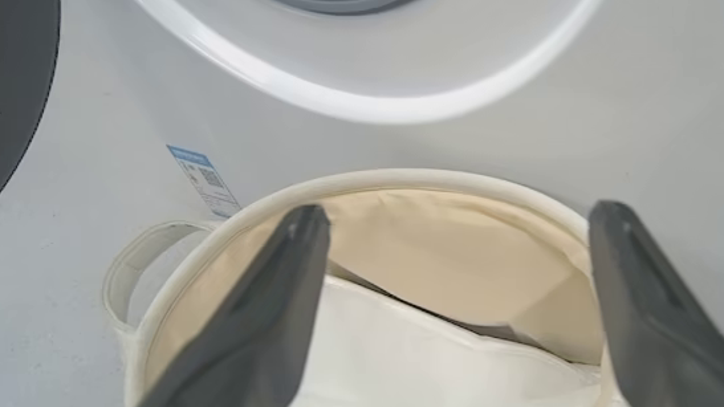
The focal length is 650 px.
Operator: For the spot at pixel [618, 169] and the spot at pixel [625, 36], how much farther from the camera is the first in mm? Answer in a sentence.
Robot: Along the optical axis, the spot at pixel [618, 169] is offset behind the spot at pixel [625, 36] by 69 mm.
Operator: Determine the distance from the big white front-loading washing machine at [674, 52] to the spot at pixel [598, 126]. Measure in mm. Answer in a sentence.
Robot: Going straight from the big white front-loading washing machine at [674, 52] to the spot at pixel [598, 126] covers 72 mm.
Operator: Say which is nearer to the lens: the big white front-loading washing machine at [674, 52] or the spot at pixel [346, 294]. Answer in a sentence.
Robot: Comparing the big white front-loading washing machine at [674, 52] with the spot at pixel [346, 294], the nearer to the camera is the big white front-loading washing machine at [674, 52].
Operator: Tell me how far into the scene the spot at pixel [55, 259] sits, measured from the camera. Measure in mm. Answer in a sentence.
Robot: The estimated depth of the spot at pixel [55, 259] from the camera is 912 mm.
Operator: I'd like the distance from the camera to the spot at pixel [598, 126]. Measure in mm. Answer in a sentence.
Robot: The spot at pixel [598, 126] is at a depth of 361 mm.
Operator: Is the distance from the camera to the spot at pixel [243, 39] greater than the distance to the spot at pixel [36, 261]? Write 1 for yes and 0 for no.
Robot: 0
